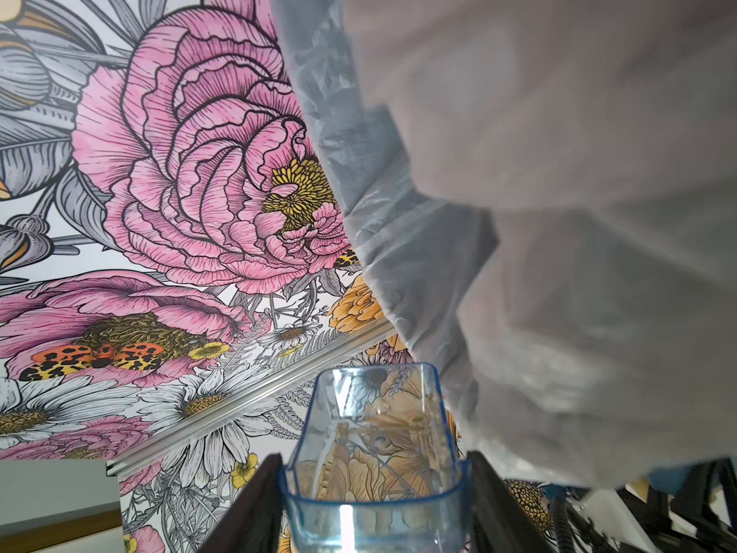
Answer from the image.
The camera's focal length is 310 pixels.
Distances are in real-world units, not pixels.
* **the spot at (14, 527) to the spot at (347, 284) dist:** 151 cm
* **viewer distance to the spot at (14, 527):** 105 cm
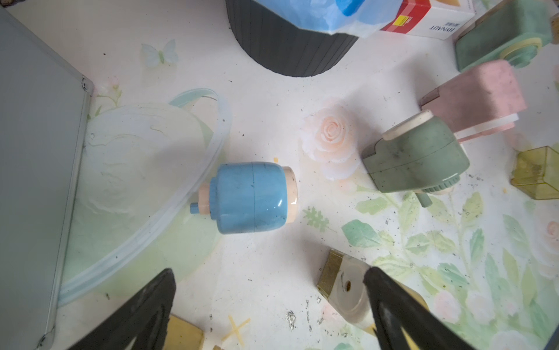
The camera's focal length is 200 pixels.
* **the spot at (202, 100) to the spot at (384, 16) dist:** 20 cm
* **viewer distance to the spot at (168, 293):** 9 cm
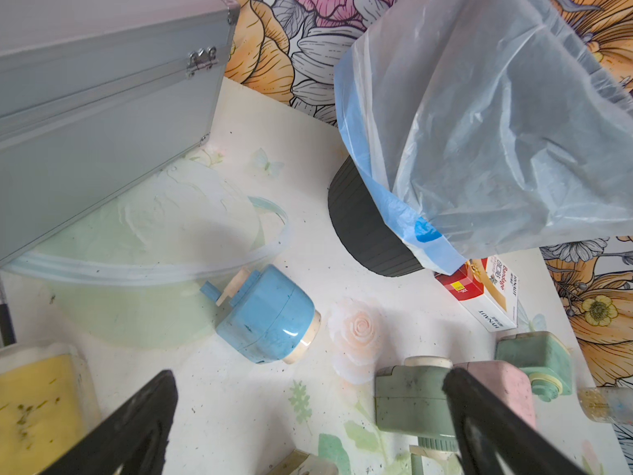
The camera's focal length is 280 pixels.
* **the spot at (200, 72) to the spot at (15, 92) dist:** 13 cm
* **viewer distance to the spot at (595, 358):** 61 cm
